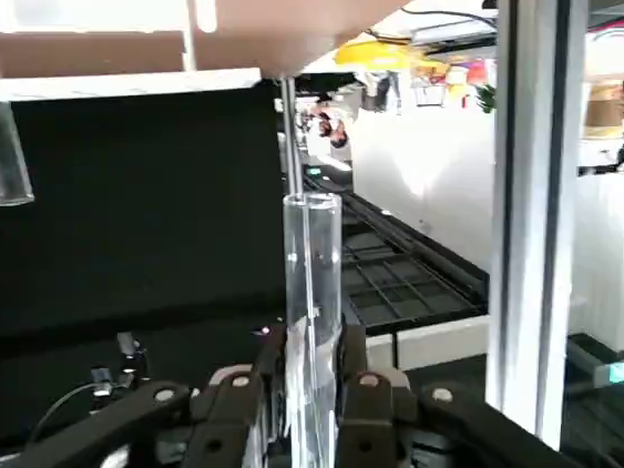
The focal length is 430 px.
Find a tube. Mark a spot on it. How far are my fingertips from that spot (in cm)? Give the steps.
Where the fingertips would meet: at (318, 347), depth ≈ 15.6 cm
Tube: at (313, 213), depth ≈ 13.5 cm
Forward = object depth - fingertip depth = 13.5 - 15.6 = -2.1 cm
Right of the fingertips ≈ -0.1 cm
Down from the fingertips ≈ -4.9 cm
Total distance = √(forward² + right² + down²) = √((-2.1)² + (-0.1)² + (-4.9)²) = 5.3 cm
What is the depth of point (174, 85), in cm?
23.0
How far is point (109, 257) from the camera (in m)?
1.365
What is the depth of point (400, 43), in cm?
78.4
